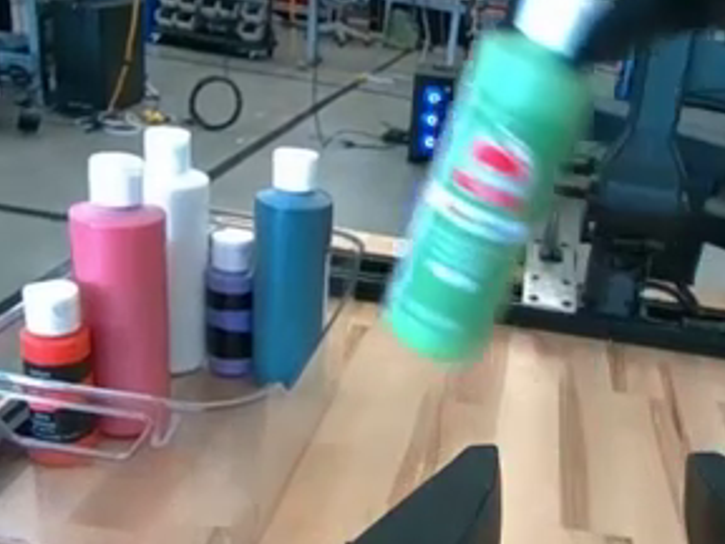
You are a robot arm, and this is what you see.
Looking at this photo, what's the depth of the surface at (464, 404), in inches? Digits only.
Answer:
23.3
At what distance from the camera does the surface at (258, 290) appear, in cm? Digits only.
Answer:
56.7
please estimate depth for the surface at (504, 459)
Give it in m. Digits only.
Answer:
0.528
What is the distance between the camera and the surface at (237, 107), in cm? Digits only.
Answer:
471.7
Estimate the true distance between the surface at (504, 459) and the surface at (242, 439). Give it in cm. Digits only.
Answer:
18.7
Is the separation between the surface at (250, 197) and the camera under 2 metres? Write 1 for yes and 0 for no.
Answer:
0
